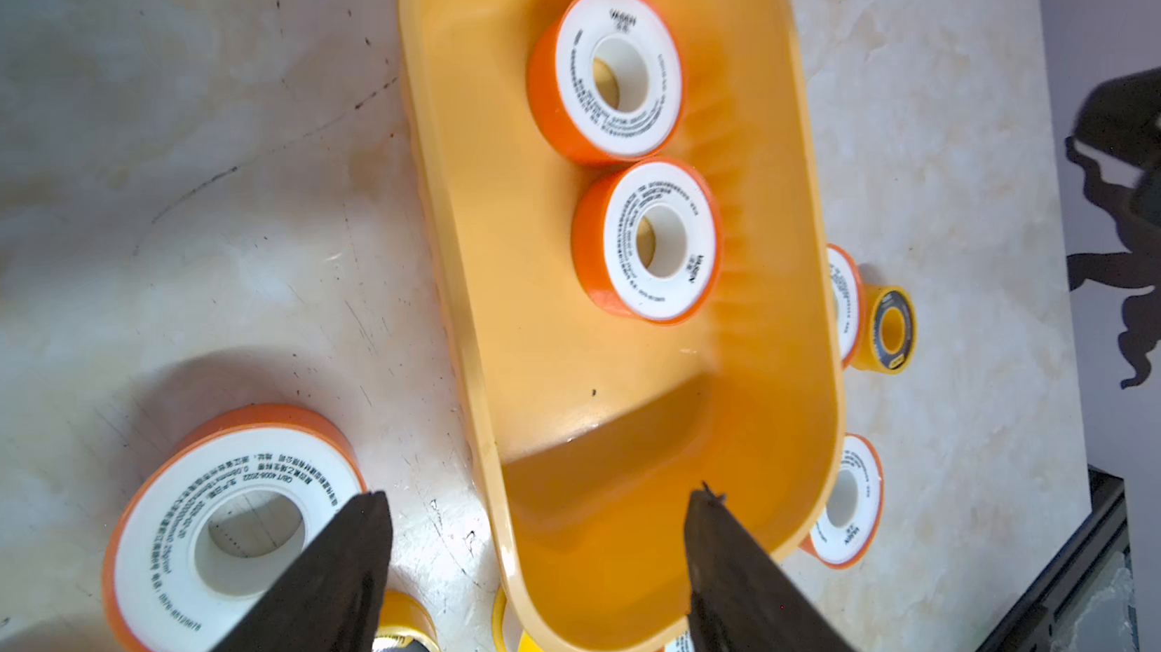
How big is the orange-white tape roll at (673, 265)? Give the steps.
True size ~ 6.5 cm
Edges: (646, 160), (646, 319)
Apparent size = 319 - 160 = 159 px
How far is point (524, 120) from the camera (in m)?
0.205
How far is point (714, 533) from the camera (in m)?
0.081
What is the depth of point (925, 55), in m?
0.347
